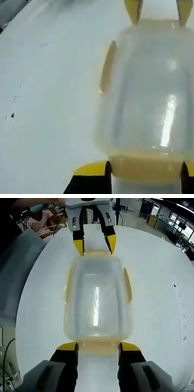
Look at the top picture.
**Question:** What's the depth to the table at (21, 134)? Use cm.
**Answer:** 28 cm

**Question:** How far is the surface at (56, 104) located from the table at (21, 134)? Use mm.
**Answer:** 110 mm

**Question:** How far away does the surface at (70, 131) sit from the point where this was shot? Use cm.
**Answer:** 24 cm

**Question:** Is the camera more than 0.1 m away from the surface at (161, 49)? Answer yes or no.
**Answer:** Yes

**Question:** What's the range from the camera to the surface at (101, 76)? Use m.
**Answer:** 0.25 m

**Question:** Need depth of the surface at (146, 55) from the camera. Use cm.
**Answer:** 22 cm

